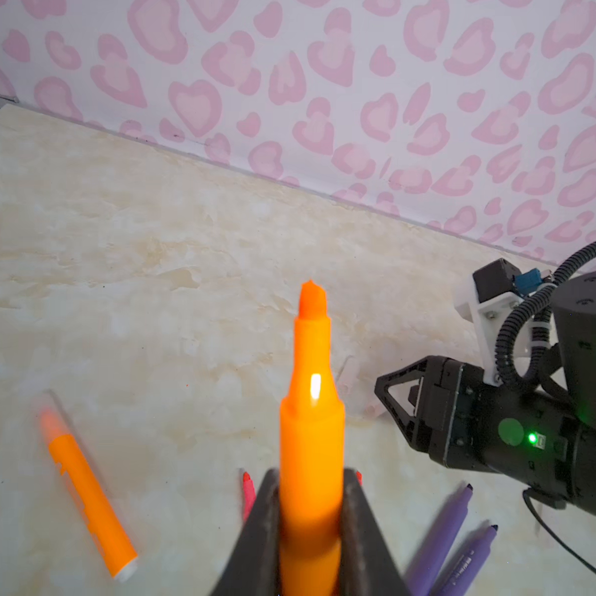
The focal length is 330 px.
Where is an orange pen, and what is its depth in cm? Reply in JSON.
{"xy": [312, 408], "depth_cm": 6.9}
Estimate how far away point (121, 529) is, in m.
0.218
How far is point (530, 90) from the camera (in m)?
0.481
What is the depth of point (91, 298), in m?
0.314
